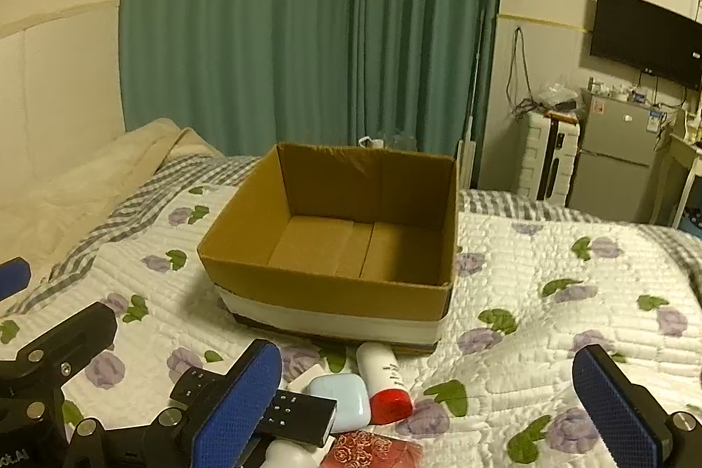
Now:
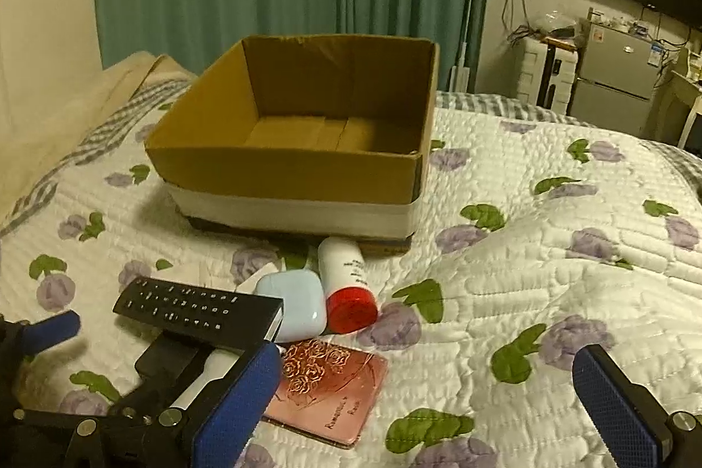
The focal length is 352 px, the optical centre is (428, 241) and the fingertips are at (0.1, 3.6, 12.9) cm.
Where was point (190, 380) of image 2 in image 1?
[255, 464]
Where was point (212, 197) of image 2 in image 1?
[262, 305]
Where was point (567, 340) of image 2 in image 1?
[568, 429]
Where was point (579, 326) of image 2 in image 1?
[577, 417]
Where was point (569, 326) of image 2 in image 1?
[570, 417]
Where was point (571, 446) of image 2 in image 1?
out of view
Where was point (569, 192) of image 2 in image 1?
[572, 295]
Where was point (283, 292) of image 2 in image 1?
[335, 393]
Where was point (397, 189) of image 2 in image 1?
[429, 311]
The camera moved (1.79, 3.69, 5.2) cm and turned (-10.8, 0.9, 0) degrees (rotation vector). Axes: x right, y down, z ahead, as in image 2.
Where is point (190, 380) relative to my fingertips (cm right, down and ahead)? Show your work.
In image 1: (255, 464)
Lens distortion: too large to triangulate
Depth by eye ≈ 16.7 cm
Right of the camera ≈ -14.6 cm
Down from the camera ≈ 8.6 cm
From the fingertips = (right, down, depth) − fingertips = (-14.6, 8.6, 16.7) − (0.1, 3.6, 12.9) = (-14.7, 5.0, 3.8) cm
Between the fingers? no
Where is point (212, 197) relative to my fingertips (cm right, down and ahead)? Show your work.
In image 1: (262, 305)
Lens distortion: too large to triangulate
Depth by eye ≈ 23.5 cm
Right of the camera ≈ -16.7 cm
Down from the camera ≈ -3.4 cm
From the fingertips = (right, down, depth) − fingertips = (-16.7, -3.4, 23.5) − (0.1, 3.6, 12.9) = (-16.8, -7.0, 10.6) cm
Between the fingers? no
